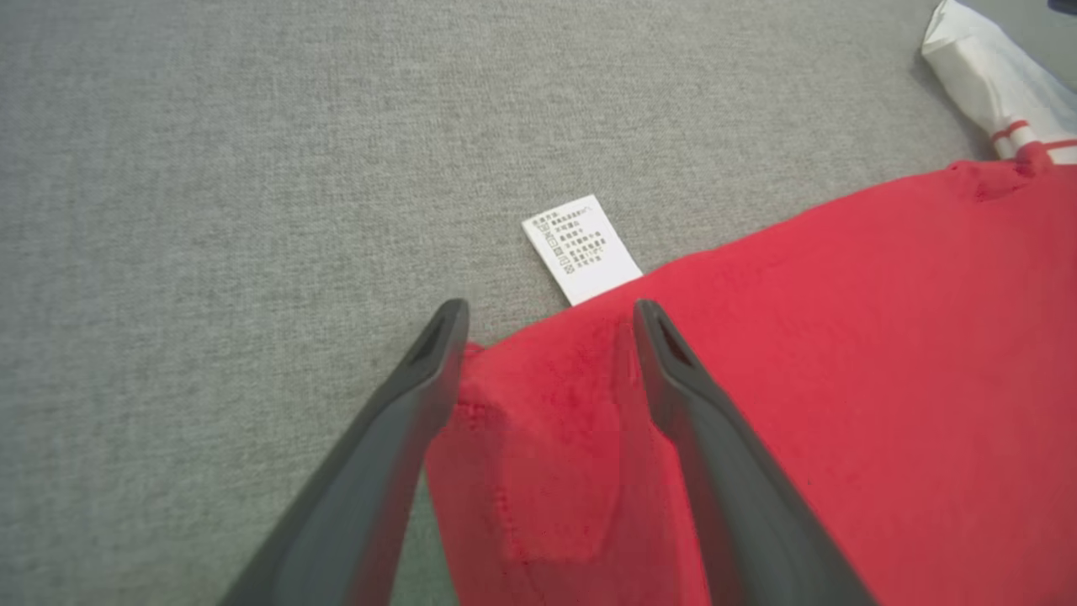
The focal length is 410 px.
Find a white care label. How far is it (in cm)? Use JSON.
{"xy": [583, 247], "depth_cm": 12.2}
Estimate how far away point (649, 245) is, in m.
0.126
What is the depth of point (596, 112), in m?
0.139
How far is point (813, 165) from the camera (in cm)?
15.1
